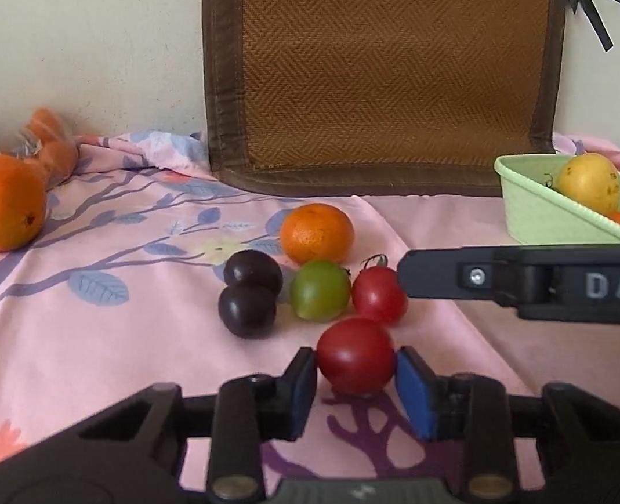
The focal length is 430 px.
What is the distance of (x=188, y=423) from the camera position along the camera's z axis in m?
0.099

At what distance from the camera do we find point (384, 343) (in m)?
0.150

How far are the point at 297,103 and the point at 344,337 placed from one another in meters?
0.305

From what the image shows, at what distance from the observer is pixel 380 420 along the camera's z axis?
16.0cm

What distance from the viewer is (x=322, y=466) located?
0.463ft

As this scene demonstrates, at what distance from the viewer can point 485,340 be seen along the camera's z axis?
0.196m

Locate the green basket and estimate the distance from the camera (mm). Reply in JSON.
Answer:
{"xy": [543, 212], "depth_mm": 264}

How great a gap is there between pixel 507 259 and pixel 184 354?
0.137 metres

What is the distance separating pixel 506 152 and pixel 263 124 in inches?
10.60

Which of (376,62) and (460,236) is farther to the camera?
(376,62)

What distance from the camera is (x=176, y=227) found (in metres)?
0.281

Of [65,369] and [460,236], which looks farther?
[460,236]

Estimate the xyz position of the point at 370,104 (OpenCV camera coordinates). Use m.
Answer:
(0.058, -0.147, 0.412)

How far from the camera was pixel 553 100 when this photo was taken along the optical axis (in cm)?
43.6

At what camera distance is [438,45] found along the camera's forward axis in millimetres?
382

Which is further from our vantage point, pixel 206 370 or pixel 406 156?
pixel 406 156

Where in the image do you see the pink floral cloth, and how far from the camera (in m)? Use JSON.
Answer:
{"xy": [61, 351], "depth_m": 0.173}

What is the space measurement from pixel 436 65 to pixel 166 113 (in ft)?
0.890

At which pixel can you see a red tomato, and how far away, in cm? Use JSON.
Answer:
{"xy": [356, 355], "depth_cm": 14.6}

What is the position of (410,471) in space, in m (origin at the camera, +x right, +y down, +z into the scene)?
(0.035, 0.080, 0.140)
